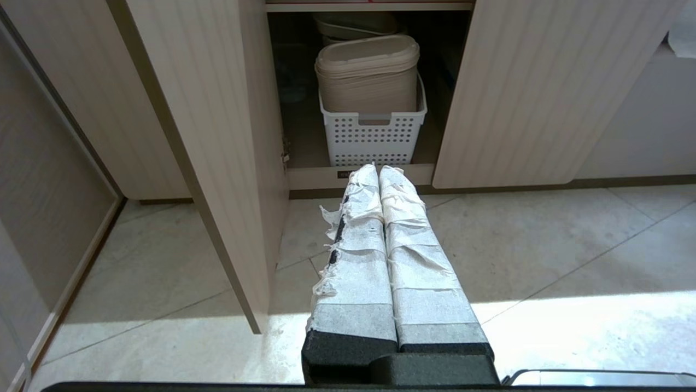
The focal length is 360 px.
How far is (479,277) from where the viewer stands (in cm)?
85.0

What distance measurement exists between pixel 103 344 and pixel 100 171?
442 mm

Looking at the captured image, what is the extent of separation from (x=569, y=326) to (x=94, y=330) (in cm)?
103.0

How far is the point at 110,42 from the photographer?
0.66 meters

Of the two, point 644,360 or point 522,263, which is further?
point 522,263

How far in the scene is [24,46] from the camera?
2.233 ft

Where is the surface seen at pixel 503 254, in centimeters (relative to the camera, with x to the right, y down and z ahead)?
(39.8, 14.9, 89.9)

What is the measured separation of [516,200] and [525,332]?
412 millimetres

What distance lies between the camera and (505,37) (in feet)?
2.31

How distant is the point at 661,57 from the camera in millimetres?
774

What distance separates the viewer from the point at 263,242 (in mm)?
699

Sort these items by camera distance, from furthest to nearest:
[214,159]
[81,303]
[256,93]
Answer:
[81,303], [256,93], [214,159]

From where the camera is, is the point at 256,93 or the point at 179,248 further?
the point at 179,248

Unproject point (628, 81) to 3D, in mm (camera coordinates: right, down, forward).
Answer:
(632, -258, 790)

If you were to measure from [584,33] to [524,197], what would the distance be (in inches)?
18.54

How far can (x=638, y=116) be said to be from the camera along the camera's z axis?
88.1 centimetres

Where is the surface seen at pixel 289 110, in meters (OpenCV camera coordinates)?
(-0.195, -0.285, 1.178)

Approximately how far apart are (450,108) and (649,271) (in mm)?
639

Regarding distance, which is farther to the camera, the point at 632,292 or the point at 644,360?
the point at 632,292

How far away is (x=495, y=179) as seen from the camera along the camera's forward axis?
0.99 m

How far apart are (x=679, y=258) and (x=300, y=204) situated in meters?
1.00

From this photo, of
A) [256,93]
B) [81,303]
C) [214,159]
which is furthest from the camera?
[81,303]

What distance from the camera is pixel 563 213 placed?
99.6cm
